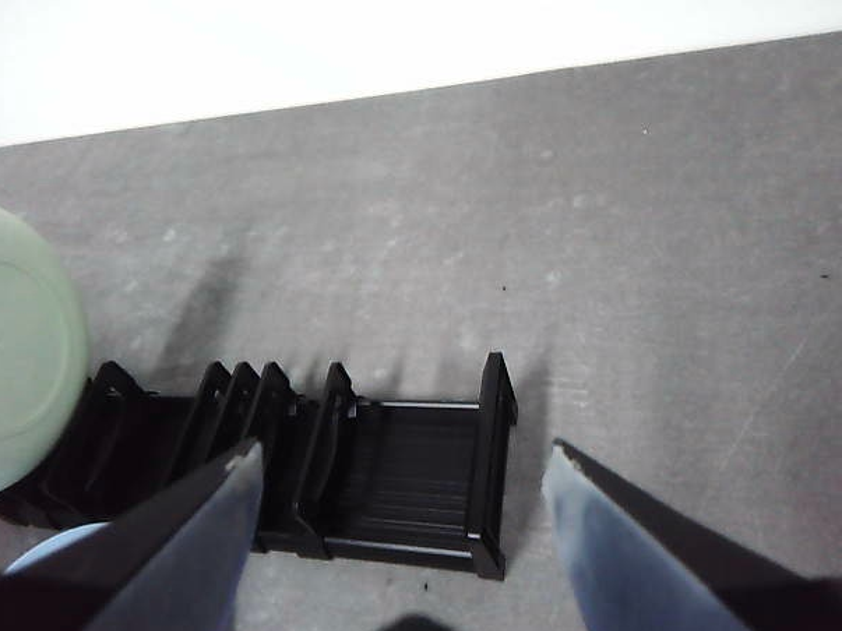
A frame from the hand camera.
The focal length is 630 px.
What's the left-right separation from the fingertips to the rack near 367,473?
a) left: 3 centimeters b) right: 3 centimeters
a
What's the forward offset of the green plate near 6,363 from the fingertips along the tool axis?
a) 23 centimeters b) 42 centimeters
a
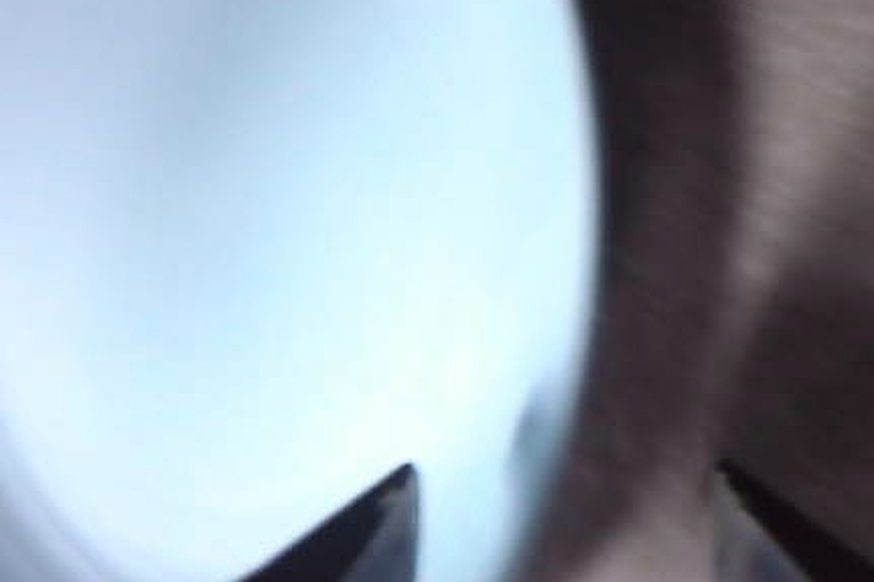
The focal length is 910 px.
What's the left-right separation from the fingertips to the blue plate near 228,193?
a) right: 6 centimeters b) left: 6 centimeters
b
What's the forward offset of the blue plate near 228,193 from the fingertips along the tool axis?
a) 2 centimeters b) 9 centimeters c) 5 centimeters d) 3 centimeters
c
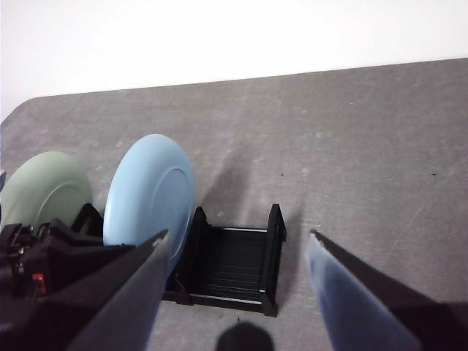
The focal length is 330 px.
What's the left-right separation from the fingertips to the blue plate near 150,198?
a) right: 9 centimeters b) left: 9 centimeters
b
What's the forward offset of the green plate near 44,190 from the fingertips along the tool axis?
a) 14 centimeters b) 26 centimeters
b
